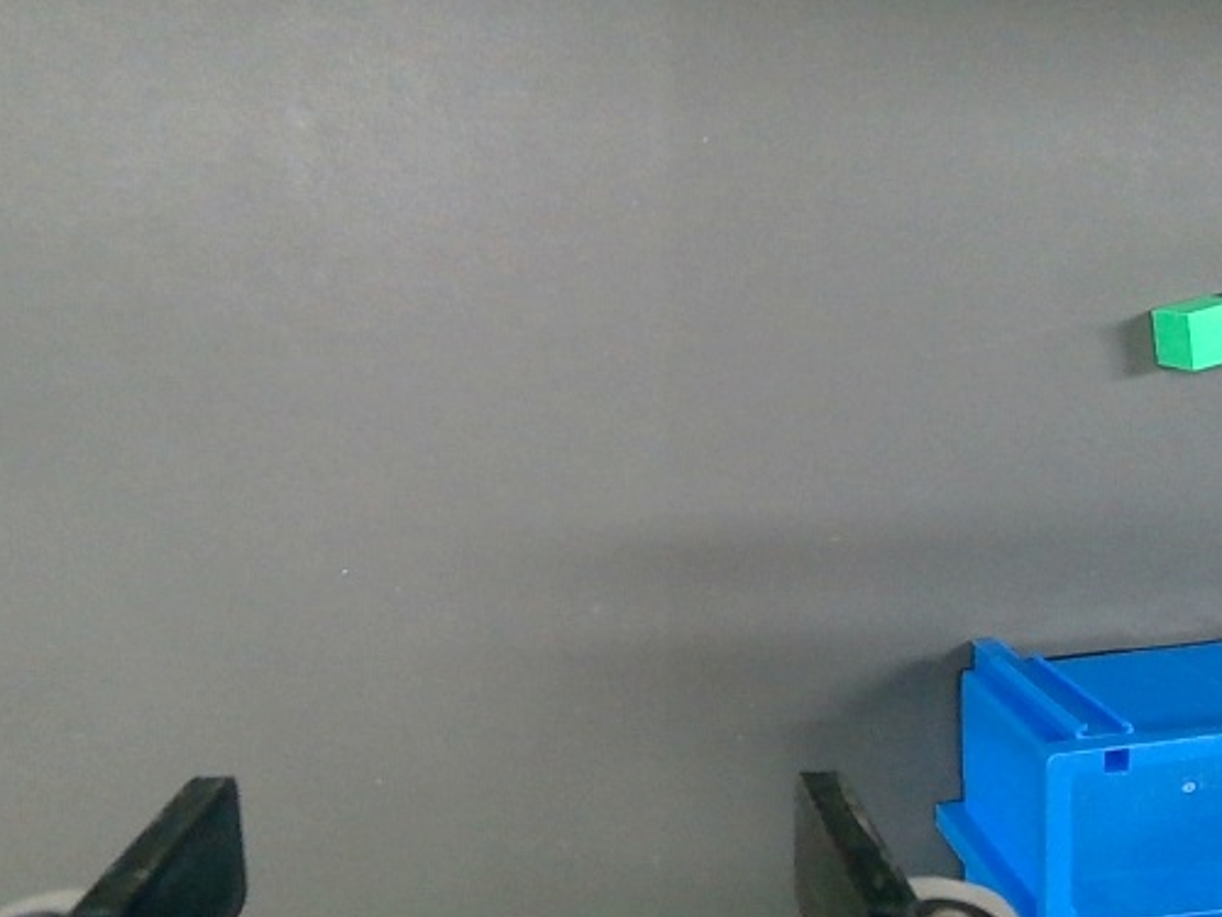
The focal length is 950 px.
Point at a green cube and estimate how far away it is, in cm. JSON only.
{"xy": [1201, 333], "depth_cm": 54.5}
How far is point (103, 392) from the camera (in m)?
0.565
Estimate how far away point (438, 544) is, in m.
0.591
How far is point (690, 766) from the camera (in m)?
0.627
